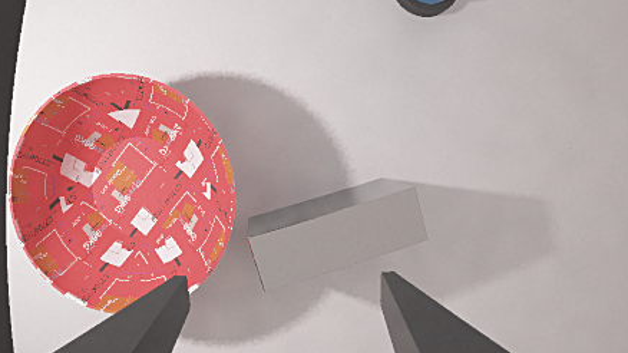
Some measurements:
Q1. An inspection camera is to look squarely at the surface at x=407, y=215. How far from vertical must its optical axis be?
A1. 0°

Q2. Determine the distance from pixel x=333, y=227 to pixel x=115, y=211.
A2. 27.1 cm

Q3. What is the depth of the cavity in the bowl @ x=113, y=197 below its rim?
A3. 10.4 cm

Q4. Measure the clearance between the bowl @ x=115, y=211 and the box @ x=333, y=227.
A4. 1.6 cm

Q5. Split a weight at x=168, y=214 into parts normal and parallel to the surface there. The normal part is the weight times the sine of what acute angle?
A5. 89°

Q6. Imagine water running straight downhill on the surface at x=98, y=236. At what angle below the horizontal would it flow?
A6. 49°

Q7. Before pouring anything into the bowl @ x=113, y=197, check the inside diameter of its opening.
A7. 23.5 cm

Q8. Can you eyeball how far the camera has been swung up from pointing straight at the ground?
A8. 8°

